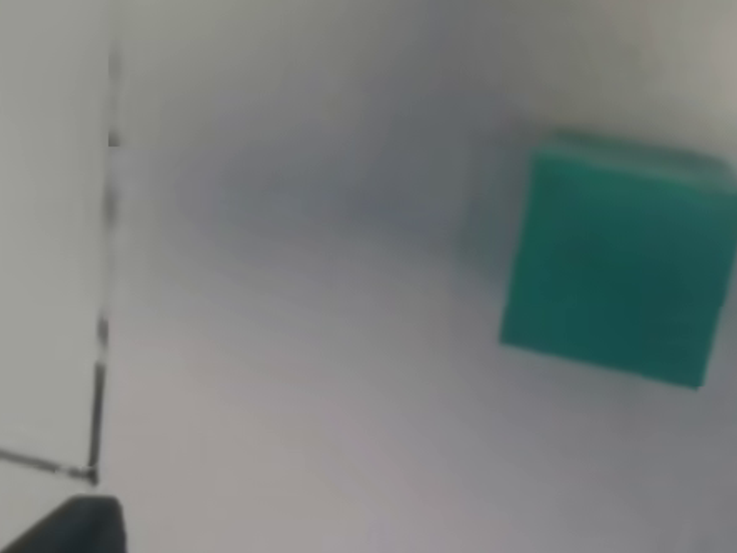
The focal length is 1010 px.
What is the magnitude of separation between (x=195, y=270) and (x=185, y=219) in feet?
0.043

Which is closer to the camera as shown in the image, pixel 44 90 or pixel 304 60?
pixel 304 60

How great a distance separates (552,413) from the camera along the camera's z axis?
9.50 inches

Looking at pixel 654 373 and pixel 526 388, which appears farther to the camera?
pixel 526 388

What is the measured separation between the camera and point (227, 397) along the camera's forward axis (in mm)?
265

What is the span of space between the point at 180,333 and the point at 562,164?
11.9cm

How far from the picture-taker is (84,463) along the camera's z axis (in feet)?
0.930

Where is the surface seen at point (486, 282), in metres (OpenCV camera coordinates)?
(0.028, 0.001, 0.236)

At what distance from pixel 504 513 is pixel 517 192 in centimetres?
8.3

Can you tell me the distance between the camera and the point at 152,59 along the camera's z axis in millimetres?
242

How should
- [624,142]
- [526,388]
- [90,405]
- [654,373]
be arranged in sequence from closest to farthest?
[654,373] < [624,142] < [526,388] < [90,405]

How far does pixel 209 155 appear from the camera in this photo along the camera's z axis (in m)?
0.246

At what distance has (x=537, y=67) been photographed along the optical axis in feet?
0.718

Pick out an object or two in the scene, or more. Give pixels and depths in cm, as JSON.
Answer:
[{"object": "green cube", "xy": [624, 260], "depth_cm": 18.8}]

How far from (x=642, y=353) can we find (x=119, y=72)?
0.139m

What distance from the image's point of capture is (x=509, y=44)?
219 millimetres

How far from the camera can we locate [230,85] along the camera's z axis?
0.783 ft

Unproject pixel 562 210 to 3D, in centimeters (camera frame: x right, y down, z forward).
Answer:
(3.7, -1.2, 18.8)
